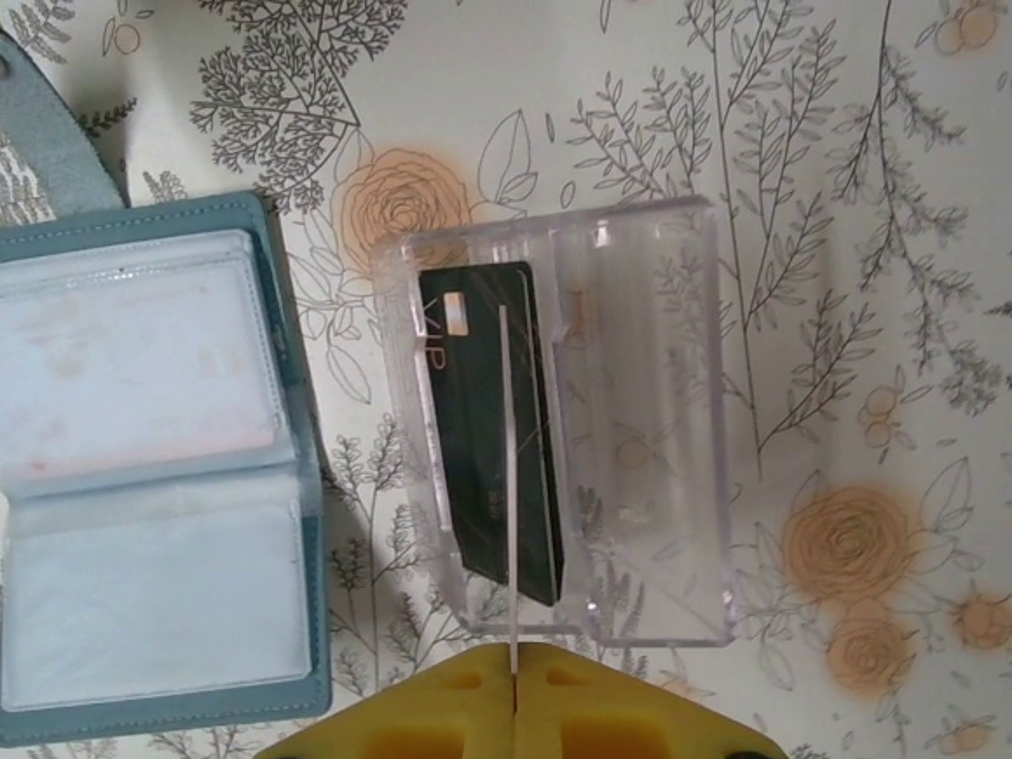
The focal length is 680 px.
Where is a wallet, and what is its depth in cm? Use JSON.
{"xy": [124, 341], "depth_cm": 19.8}
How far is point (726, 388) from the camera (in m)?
0.209
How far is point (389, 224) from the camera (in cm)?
19.8
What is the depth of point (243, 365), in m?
0.198
